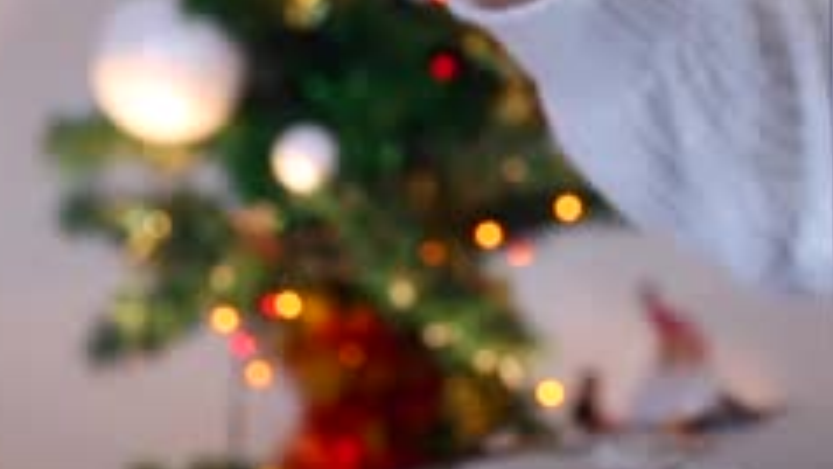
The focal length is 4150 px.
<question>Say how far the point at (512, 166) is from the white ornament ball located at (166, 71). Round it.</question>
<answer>~0.2 m</answer>
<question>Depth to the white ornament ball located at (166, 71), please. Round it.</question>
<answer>Close to 2.0 m.</answer>
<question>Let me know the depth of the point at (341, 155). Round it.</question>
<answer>2.1 m.</answer>
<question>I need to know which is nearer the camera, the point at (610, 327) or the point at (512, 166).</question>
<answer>Pretty sure it's the point at (512, 166).</answer>
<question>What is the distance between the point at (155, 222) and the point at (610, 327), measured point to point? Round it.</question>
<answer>They're about 0.4 m apart.</answer>
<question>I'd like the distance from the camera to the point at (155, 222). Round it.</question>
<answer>2.2 m from the camera.</answer>
